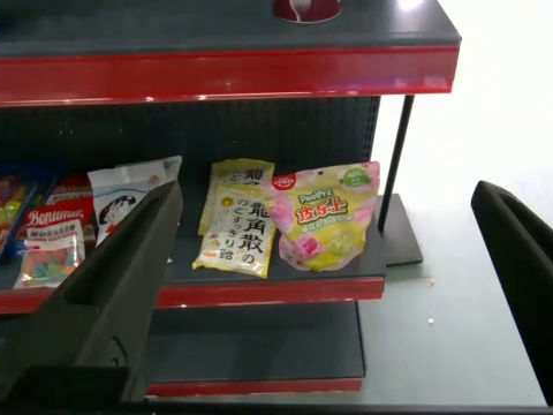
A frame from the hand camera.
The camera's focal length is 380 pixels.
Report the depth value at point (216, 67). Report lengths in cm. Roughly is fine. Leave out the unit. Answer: 33
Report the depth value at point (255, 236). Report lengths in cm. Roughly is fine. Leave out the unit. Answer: 70
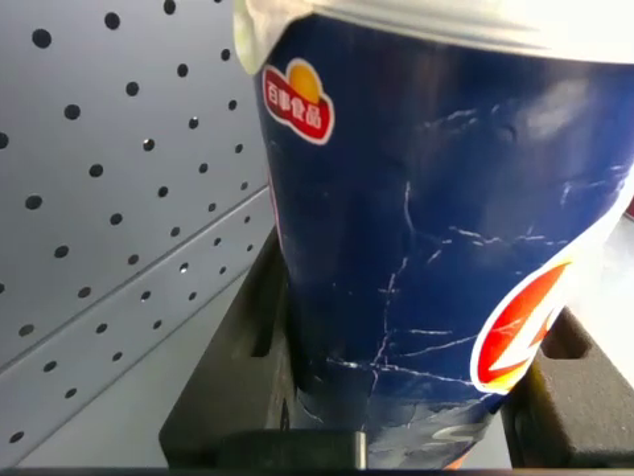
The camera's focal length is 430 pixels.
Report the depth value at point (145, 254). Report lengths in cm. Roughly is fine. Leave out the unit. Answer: 24
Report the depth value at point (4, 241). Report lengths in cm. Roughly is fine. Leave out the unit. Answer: 19
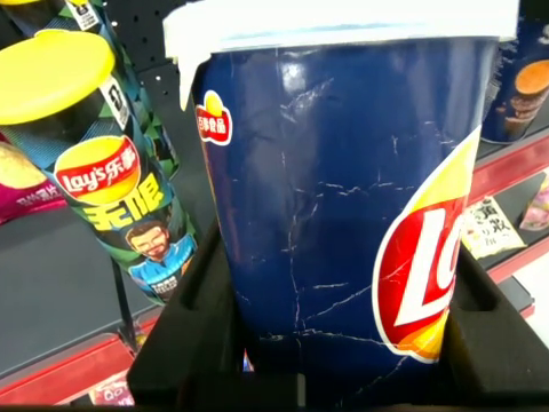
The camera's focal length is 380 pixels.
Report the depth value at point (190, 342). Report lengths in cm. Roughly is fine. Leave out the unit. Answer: 6
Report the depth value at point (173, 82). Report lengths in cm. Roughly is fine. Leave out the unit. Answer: 50
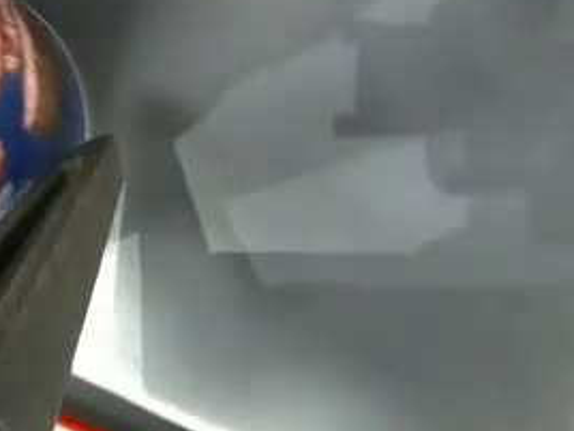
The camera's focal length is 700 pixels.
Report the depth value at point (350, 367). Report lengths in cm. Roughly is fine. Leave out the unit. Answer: 15
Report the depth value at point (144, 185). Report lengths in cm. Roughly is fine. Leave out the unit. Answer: 15
